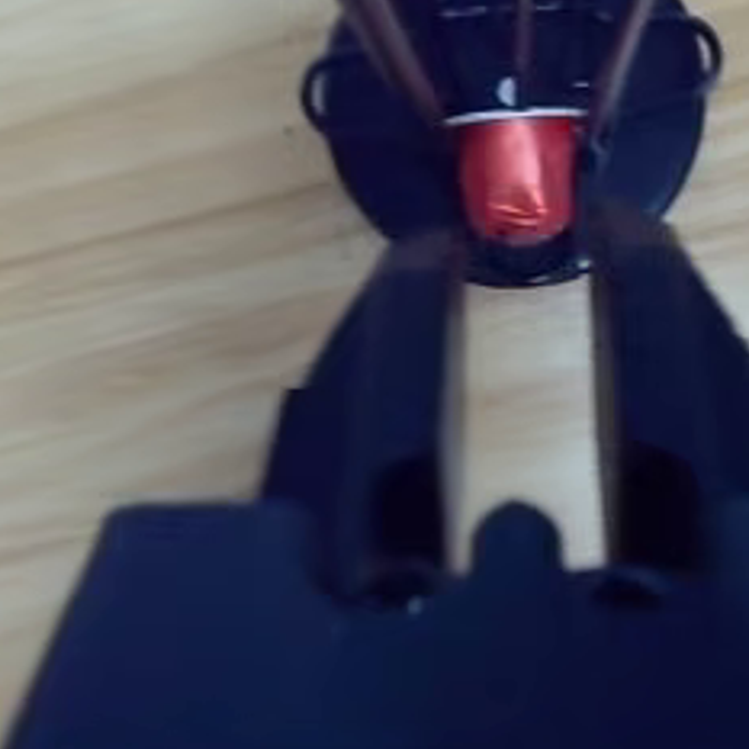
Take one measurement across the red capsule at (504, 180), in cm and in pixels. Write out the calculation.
Physical size ~ 2.7 cm
Edge pixels: (461, 180), (573, 180)
Size in pixels = 573 - 461 = 112 px
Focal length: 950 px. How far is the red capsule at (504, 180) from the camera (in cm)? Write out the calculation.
Depth = focal length * physical size / size in pixels = 950 * 2.7 / 112 = 22.9 cm
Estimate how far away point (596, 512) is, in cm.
27.6
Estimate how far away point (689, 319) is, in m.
0.090
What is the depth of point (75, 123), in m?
0.282
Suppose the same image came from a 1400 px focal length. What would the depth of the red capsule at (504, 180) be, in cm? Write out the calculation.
Depth = focal length * physical size / size in pixels = 1400 * 2.7 / 112 = 33.8 cm
